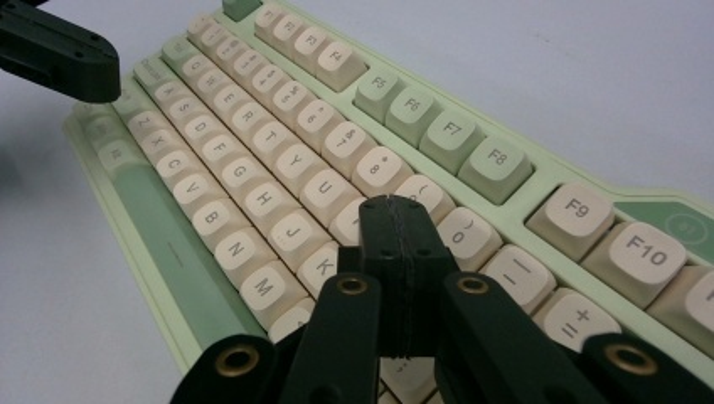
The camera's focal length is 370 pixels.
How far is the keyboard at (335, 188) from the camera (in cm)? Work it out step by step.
True size ≈ 23.9 cm
Edge pixels: (89, 181), (699, 200)
Size in the image = √((699 - 89)² + (200 - 181)²) = 610 px
Depth = focal length · true size / size in the image = 370 · 23.9 / 610 = 14.5 cm
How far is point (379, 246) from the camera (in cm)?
7.8
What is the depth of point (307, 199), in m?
0.14
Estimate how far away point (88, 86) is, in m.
0.14
